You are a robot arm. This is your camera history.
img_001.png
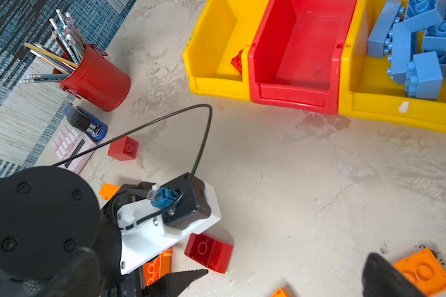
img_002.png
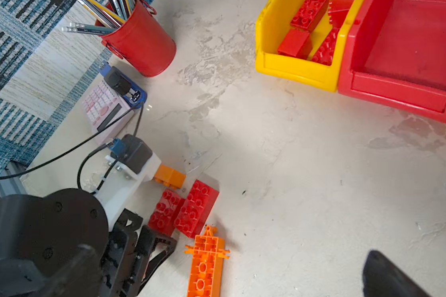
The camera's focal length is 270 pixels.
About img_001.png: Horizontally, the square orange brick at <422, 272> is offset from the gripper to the right.
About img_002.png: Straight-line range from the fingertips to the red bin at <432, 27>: 39.0 cm.
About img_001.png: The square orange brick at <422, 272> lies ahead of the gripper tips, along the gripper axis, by 10.3 cm.
